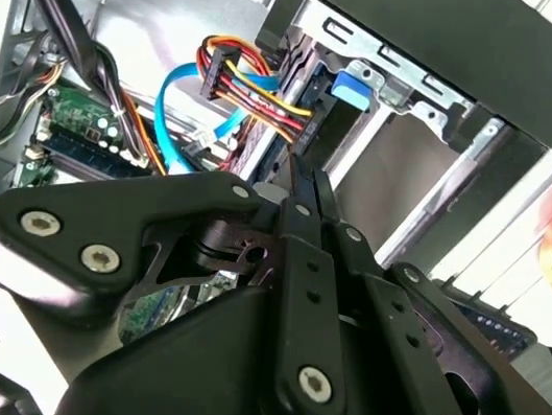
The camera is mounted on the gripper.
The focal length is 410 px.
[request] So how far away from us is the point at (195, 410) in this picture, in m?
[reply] Close to 0.059m.
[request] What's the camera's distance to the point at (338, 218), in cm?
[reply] Roughly 13.6cm from the viewpoint.
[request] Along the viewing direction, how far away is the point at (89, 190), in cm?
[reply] Looks like 8.3cm.
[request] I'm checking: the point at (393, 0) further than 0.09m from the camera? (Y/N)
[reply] Y
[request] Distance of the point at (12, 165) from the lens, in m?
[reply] About 0.358m from the camera.
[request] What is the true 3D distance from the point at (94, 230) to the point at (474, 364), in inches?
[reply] Somewhere around 3.5in.
